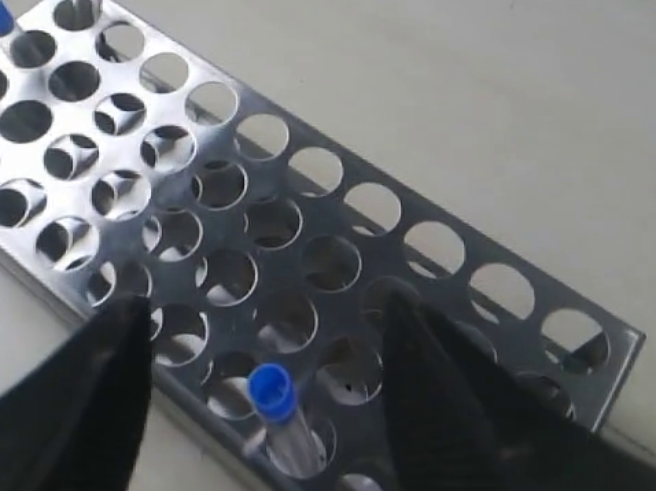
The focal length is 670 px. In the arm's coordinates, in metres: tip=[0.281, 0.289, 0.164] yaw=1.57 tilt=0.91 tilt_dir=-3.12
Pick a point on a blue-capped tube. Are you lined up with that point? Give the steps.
Blue-capped tube: pixel (297, 451)
Where the gripper would land if lowered vertically: (271, 414)
Error right in the image: about 0.007 m
Error up in the image: about -0.005 m
Image right, in the arm's axes = (cos(yaw), sin(yaw)) = (cos(1.57), sin(1.57)) = (0.001, 1.000)
Image up, in the arm's axes = (-sin(yaw), cos(yaw)) = (-1.000, 0.001)
Move = error right * image right + error up * image up = 0.007 * (0.001, 1.000) + (-0.005) * (-1.000, 0.001) = (0.005, 0.007) m
Goal = tip + move = (0.281, 0.289) + (0.005, 0.007) = (0.286, 0.296) m
Distance to move = sqrt(0.005^2 + 0.007^2) = 0.009 m
Lined up (within 0.02 m)? 0.009 < 0.02, so yes
